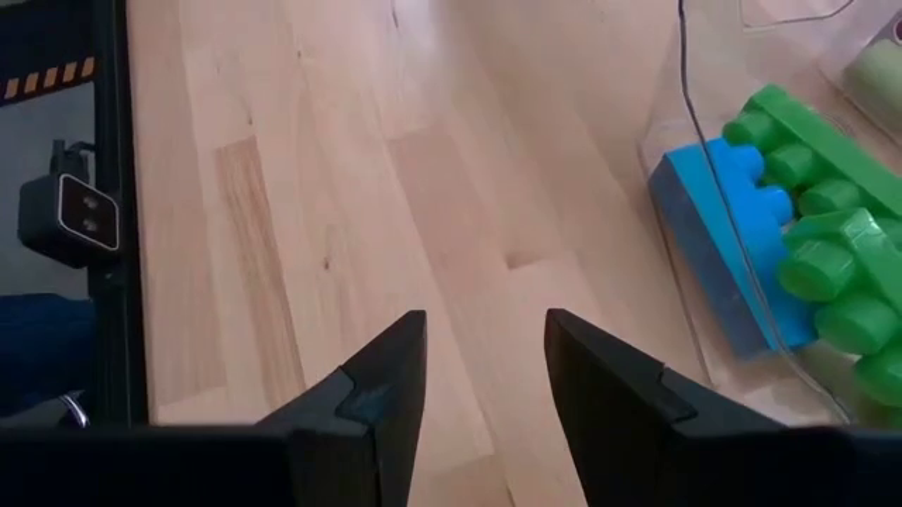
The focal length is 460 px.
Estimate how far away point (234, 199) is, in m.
0.333
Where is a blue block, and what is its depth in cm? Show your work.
Position in the image: (684, 185)
Edges: (694, 145), (798, 345)
Size in pixels = sqrt((798 - 694)^2 + (345 - 145)^2) = 225 px
Real size: about 12.7 cm
Distance = focal length * real size / size in pixels = 460 * 12.7 / 225 = 26.0 cm
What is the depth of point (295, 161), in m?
0.342
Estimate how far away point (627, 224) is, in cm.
30.1
